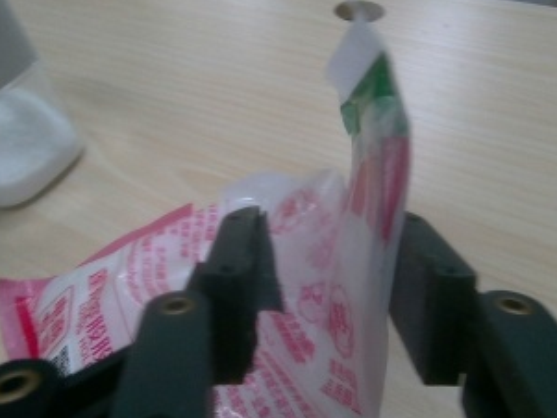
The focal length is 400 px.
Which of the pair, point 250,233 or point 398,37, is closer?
point 250,233

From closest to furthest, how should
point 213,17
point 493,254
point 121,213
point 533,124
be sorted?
point 493,254 → point 121,213 → point 533,124 → point 213,17

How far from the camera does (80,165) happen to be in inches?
10.37

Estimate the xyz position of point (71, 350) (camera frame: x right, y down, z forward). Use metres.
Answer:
(-0.073, 0.050, 0.141)

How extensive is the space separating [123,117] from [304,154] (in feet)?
0.456

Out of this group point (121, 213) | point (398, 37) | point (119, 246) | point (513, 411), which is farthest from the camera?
point (398, 37)

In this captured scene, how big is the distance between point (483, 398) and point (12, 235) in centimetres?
24.9

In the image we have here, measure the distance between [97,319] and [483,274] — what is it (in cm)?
17.2

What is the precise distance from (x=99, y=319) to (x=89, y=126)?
19.2 centimetres

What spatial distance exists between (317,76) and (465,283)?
0.267 metres

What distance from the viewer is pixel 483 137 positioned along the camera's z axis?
0.254 meters

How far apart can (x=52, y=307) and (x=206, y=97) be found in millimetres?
193

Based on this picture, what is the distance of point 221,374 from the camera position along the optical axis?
7.7 cm

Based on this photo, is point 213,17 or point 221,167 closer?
point 221,167

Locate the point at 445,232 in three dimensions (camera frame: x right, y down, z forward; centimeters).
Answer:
(8.8, 1.2, 21.0)

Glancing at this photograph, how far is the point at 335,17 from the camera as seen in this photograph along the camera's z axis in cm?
36.9

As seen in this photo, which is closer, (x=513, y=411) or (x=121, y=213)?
(x=513, y=411)

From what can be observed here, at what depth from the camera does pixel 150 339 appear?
0.061m

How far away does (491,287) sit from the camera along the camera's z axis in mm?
189

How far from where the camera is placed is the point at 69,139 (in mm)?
255

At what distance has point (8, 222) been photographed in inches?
9.29

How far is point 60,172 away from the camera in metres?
0.251

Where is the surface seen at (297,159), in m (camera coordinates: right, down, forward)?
(0.012, -0.031, 0.253)
